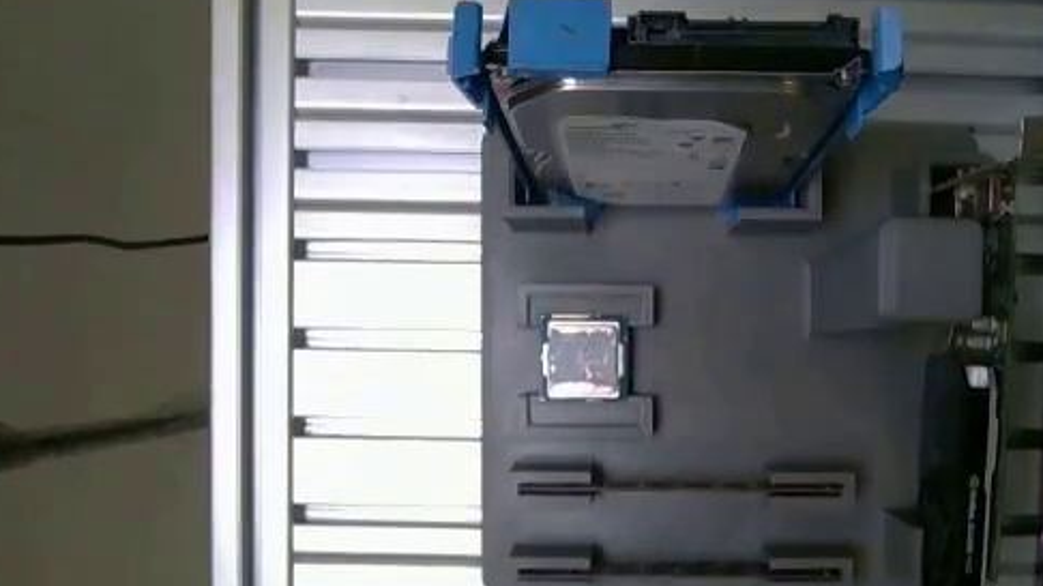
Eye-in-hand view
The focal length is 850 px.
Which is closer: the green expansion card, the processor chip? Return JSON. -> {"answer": "green expansion card"}
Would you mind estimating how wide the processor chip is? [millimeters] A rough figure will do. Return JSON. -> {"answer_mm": 35}
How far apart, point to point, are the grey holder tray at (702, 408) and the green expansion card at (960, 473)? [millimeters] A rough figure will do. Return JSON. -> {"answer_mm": 112}
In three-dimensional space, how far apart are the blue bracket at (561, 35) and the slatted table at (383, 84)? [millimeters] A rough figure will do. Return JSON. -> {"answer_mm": 187}
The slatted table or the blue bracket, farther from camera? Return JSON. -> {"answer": "slatted table"}
